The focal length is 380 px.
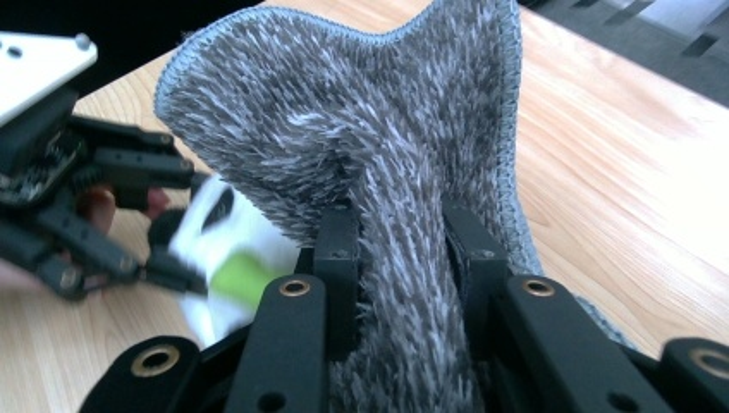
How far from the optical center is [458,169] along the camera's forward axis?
110 mm

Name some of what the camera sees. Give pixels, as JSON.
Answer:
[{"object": "grey cloth", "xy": [387, 129]}]

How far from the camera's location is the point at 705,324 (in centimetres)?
22.2

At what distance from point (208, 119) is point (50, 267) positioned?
0.413 feet

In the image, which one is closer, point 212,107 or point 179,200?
point 212,107

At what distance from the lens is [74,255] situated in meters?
0.177

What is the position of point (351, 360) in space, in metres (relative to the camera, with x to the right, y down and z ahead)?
(-0.002, 0.031, 0.074)

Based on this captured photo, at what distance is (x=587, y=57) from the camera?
1.125 feet

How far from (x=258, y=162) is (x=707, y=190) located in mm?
319

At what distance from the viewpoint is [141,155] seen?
0.212 m

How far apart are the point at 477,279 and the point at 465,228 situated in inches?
0.59

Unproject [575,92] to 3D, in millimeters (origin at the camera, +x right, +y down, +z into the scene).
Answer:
(184, -99, 323)

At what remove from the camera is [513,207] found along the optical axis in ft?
0.335

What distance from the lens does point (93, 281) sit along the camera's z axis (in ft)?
0.561

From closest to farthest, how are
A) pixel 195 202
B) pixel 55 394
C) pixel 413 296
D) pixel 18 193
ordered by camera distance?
pixel 413 296 → pixel 18 193 → pixel 195 202 → pixel 55 394

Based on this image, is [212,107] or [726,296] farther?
[726,296]

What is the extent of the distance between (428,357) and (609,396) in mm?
29

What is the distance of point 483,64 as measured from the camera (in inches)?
3.95
